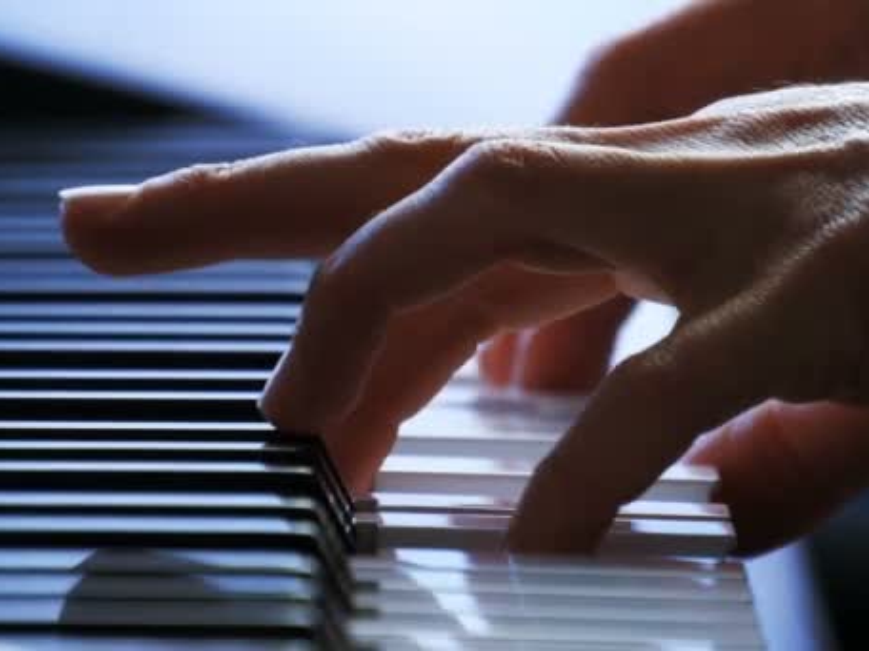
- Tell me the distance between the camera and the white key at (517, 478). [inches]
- 15.7 inches
